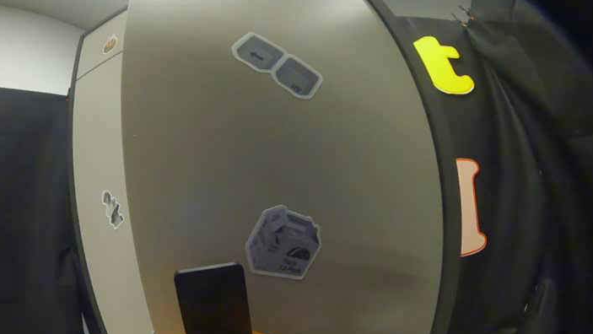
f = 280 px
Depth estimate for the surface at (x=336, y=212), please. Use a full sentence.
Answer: The camera is separated from the surface at (x=336, y=212) by 14.9 cm.
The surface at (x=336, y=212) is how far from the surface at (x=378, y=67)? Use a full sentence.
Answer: A straight line from the surface at (x=378, y=67) to the surface at (x=336, y=212) would be 11.3 cm long.
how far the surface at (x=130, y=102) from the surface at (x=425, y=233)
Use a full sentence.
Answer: The estimated distance from the surface at (x=425, y=233) to the surface at (x=130, y=102) is 20.4 cm.
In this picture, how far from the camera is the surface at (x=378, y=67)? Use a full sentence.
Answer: The distance between the lens and the surface at (x=378, y=67) is 16.7 cm.
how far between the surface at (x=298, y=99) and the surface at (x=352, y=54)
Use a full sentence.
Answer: The surface at (x=298, y=99) and the surface at (x=352, y=54) sit about 5.8 cm from each other.
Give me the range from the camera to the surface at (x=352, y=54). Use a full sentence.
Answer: The surface at (x=352, y=54) appears at a camera distance of 16.8 cm.
